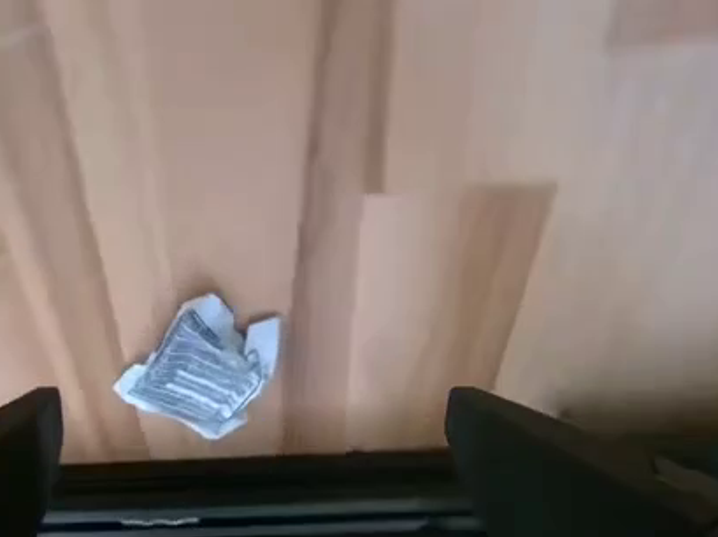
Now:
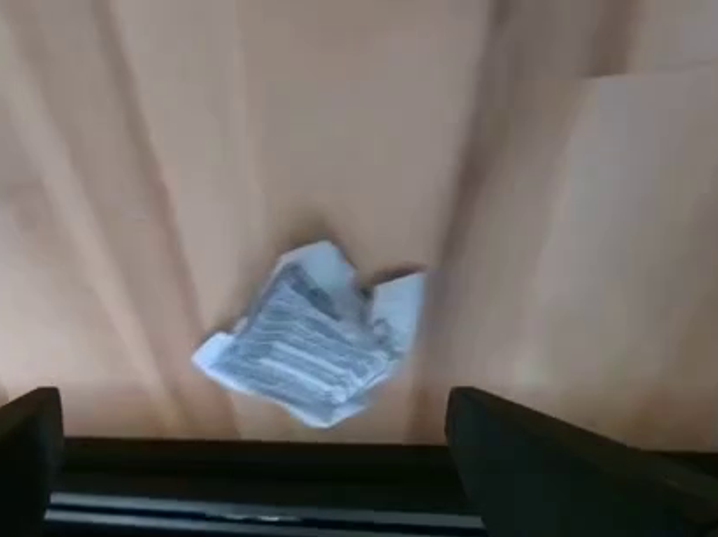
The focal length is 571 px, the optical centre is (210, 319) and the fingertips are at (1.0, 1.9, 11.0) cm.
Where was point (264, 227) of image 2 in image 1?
[170, 282]
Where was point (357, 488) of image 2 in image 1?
[242, 489]
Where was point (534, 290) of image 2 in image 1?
[353, 330]
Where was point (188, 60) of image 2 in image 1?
[125, 166]
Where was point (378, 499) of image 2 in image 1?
[266, 497]
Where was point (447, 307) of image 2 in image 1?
[297, 341]
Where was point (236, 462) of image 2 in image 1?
[145, 478]
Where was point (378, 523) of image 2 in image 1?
[267, 518]
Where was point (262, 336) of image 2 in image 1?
[167, 365]
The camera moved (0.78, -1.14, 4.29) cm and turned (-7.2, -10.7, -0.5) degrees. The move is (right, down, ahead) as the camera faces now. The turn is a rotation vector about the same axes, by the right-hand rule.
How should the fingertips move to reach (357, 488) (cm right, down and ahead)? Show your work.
In image 1: (242, 489)
Lens distortion: small
Without the rotation = (242, 489) rotated by (7.2, 10.7, 0.5) degrees = (348, 417)
Shift in y = 417 − 488 = -71 px
Pixels from centre = 417 − 319 = 98 px
Depth = (focal length × move down − pixels from centre × move ahead) ÷ shift = (571 × (-1.14) − 98 × 4.29) ÷ (-71) = (-650.94 − 420.42) ÷ (-71) = -1071.36 ÷ (-71) = 15.1 cm
Right of the camera = (x − centre x) × depth ÷ focal length = (357 − 210) × 15.1 ÷ 571 = 3.9 cm
Down from the camera = (y − centre y) × depth ÷ focal length = (488 − 319) × 15.1 ÷ 571 = 4.5 cm
Offset = (right, down, depth) − fingertips = (3.9, 4.5, 15.1) − (1.0, 1.9, 11.0) = (2.9, 2.6, 4.1) cm
Would the fingertips close on that exact spot? no
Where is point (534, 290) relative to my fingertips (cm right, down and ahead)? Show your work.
In image 1: (353, 330)
Lens distortion: small
Without the rotation = (353, 330) rotated by (7.2, 10.7, 0.5) degrees = (475, 258)
Shift in x = 475 − 534 = -59 px
Pixels from centre = 475 − 210 = 265 px
Depth = (focal length × move right − pixels from centre × move ahead) ÷ shift = (571 × 0.78 − 265 × 4.29) ÷ (-59) = (445.38 − 1136.85) ÷ (-59) = -691.47 ÷ (-59) = 11.7 cm
Right of the camera = (x − centre x) × depth ÷ focal length = (534 − 210) × 11.7 ÷ 571 = 6.6 cm
Down from the camera = (y − centre y) × depth ÷ focal length = (290 − 319) × 11.7 ÷ 571 = -0.6 cm
Offset = (right, down, depth) − fingertips = (6.6, -0.6, 11.7) − (1.0, 1.9, 11.0) = (5.6, -2.5, 0.7) cm
Would the fingertips close on that exact spot? no
